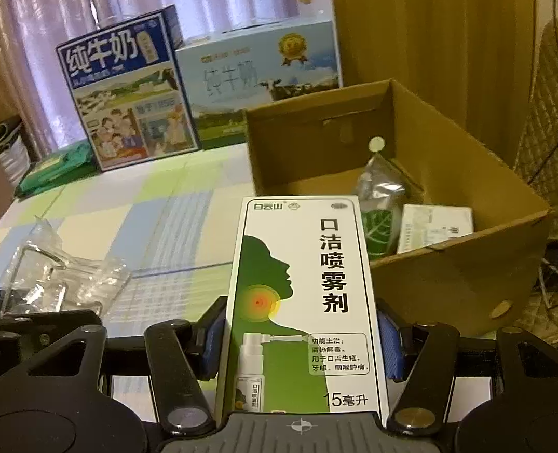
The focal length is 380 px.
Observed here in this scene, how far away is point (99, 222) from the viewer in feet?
1.962

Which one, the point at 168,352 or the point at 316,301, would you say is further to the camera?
the point at 316,301

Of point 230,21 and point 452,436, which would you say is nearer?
point 452,436

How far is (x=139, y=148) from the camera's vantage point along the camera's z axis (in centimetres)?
71.8

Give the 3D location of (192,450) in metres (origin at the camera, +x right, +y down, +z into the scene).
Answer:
(-0.014, 0.034, 0.051)

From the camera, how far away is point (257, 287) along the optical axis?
0.134 metres

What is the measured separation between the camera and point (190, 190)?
2.025ft

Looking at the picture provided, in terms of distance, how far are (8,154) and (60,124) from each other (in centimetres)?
31.8

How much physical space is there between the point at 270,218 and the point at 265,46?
539 millimetres

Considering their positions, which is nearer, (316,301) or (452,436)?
(452,436)

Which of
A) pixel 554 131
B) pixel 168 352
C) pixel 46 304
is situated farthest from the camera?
pixel 554 131

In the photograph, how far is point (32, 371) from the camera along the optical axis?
0.216 ft

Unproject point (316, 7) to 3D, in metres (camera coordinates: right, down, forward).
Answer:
(0.092, -0.563, 0.889)

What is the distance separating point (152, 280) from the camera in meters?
0.468

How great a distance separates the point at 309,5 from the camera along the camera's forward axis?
0.988 metres

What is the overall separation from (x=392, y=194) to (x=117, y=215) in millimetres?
437

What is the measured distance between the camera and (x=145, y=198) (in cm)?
63.0

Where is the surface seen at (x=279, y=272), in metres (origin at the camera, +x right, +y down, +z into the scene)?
(0.000, 0.016, 0.138)

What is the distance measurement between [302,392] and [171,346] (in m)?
0.042

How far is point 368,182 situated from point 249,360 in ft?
1.212

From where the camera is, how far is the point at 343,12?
69.5cm

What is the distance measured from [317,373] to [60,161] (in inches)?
31.15

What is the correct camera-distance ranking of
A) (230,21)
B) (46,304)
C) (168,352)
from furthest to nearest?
(230,21) > (46,304) > (168,352)
